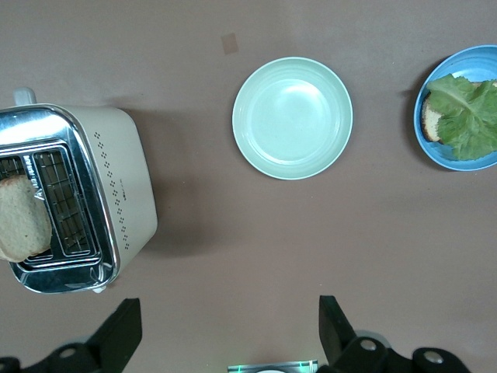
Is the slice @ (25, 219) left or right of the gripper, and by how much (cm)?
28 to the left
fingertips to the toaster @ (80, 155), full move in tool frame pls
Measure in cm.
20 to the left, 9 up, 21 forward
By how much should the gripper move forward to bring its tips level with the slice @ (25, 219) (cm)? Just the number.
22
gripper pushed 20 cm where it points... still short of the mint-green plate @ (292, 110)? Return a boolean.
True
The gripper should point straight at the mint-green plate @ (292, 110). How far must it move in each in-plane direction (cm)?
8 to the right, 16 up
